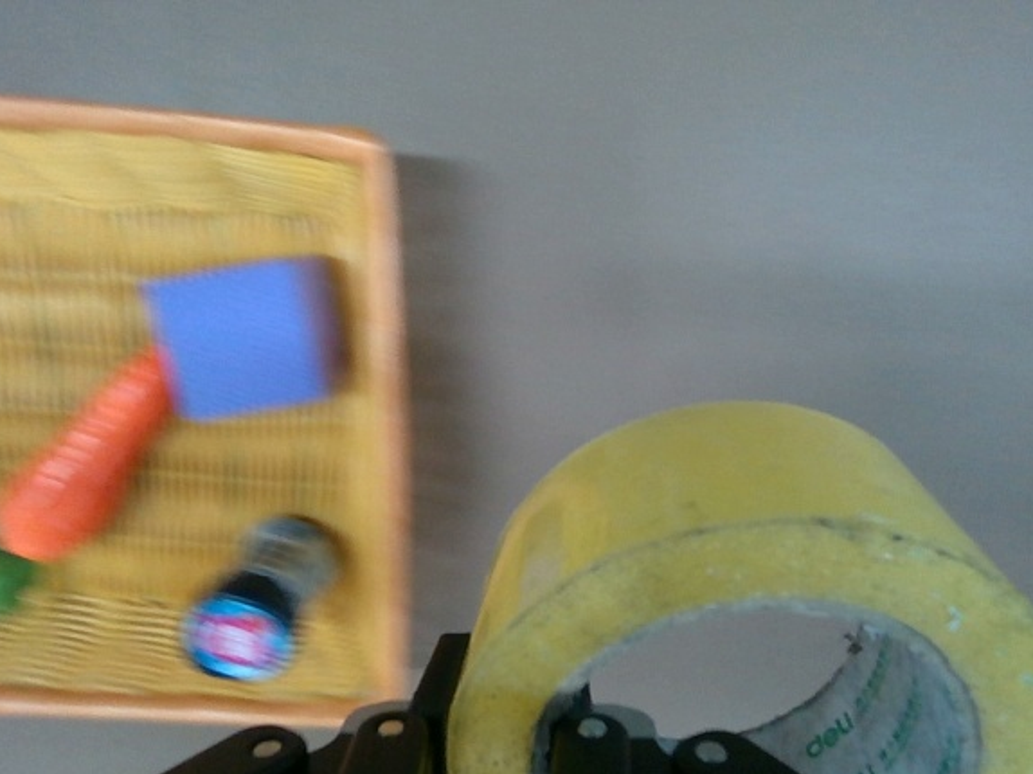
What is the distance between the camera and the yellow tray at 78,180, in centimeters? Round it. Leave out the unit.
31
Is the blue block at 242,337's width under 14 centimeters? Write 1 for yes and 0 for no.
1
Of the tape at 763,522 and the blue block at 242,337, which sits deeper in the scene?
blue block
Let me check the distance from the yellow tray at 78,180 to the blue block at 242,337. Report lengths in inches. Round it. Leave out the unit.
4
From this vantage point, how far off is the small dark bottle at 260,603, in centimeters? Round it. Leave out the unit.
31
